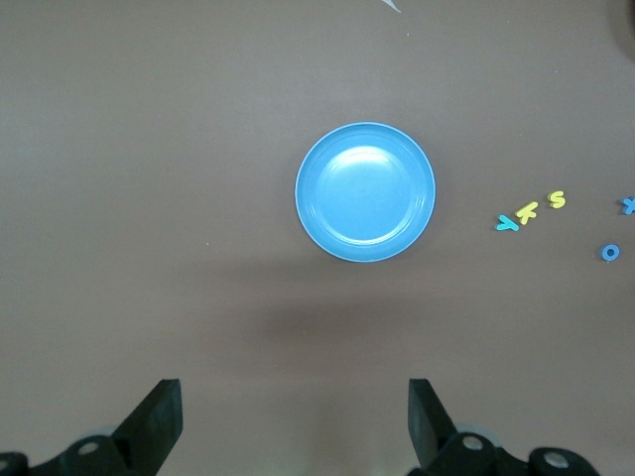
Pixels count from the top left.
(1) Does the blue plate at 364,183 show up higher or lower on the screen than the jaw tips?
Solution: higher
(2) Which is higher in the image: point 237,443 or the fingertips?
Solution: the fingertips
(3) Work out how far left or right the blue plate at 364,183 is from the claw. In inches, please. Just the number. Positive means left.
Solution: -2.9
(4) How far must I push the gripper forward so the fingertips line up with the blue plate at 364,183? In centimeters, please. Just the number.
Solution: 40.6
